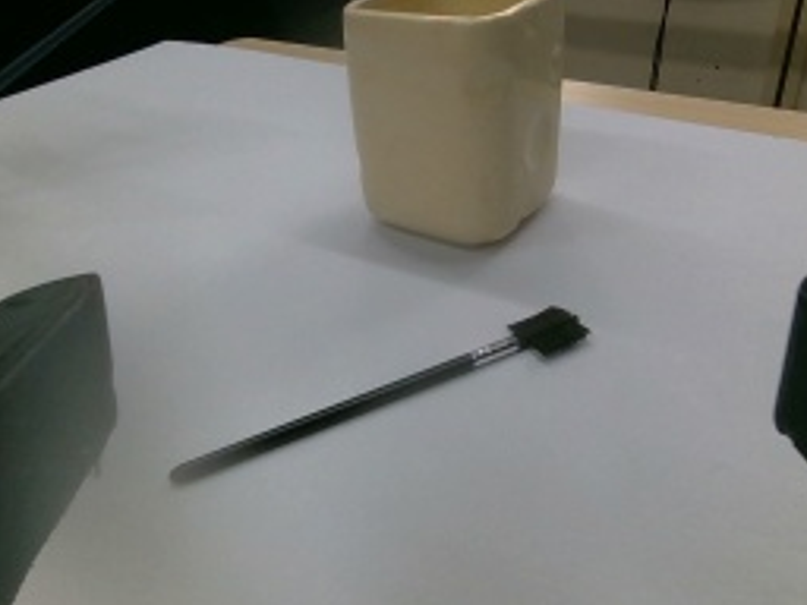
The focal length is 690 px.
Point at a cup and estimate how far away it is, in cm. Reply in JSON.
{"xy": [452, 39], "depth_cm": 27.3}
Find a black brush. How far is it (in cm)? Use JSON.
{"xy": [546, 335], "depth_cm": 27.0}
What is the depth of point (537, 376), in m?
0.255
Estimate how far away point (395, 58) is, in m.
0.293
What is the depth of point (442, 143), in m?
0.300
